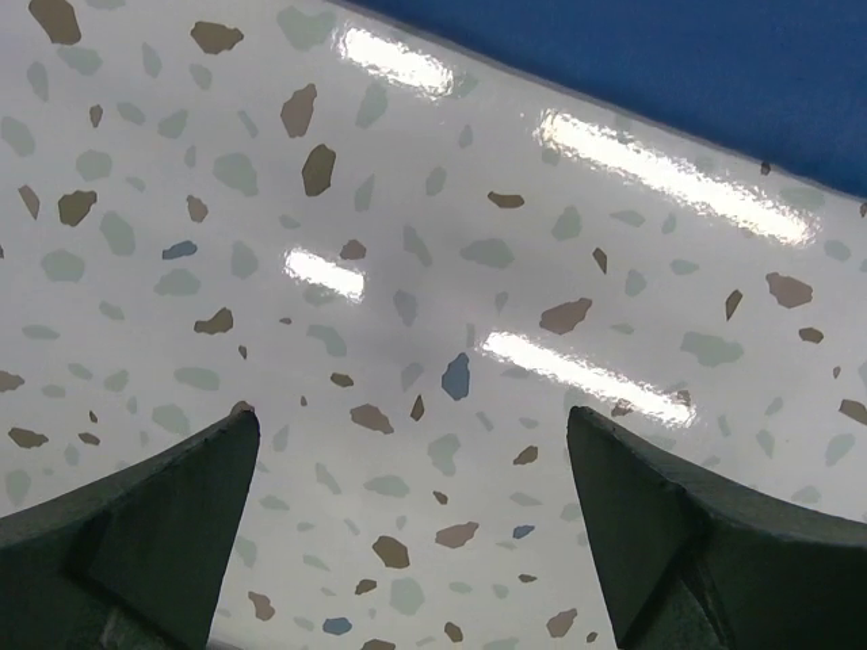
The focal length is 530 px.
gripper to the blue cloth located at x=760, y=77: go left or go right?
Right.

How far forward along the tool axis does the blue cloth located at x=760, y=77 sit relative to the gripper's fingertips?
10.5 centimeters.

